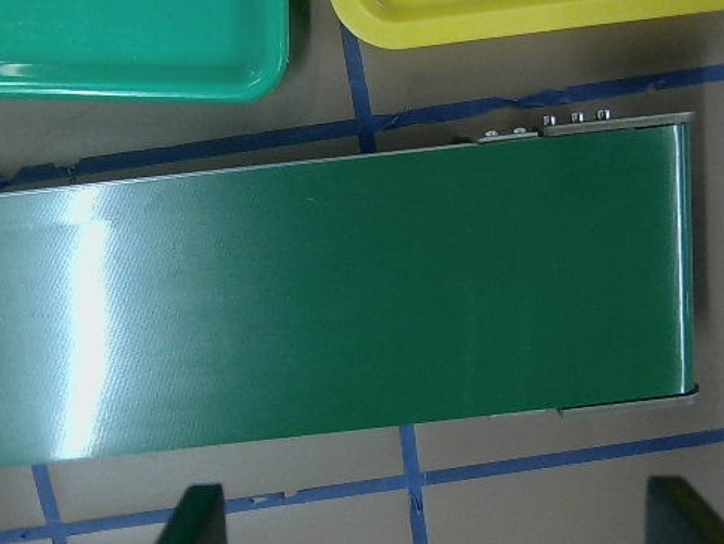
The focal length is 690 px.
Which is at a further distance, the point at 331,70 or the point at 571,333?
the point at 331,70

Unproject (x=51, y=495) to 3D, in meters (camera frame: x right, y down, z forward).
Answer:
(-0.209, 0.150, 0.477)

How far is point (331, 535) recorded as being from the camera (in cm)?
48.5

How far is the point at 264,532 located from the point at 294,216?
0.24 m

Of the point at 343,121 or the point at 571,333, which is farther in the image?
the point at 343,121

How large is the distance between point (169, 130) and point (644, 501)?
400 mm

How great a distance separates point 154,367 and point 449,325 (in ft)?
0.53

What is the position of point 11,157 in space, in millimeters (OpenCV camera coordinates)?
(-212, -69, 421)

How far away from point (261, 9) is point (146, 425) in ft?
0.79

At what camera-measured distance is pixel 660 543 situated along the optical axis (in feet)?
0.45

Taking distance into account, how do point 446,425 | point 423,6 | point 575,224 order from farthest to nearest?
point 446,425
point 423,6
point 575,224

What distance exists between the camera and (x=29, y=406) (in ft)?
1.26

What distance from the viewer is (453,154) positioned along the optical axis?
0.35 metres

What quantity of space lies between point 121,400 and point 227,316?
0.08 meters

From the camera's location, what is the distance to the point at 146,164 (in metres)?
0.42

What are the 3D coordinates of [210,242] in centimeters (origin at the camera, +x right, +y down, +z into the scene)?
(-7.9, -1.6, 36.3)

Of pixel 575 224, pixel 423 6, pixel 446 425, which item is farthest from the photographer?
pixel 446 425

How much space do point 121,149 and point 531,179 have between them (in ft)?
0.80

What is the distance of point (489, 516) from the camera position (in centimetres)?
48.1

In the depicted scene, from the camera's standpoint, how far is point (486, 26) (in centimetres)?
37.4

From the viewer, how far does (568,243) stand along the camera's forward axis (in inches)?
14.24

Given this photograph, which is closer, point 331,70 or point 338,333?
point 338,333

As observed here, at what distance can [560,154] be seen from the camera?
35.0 cm
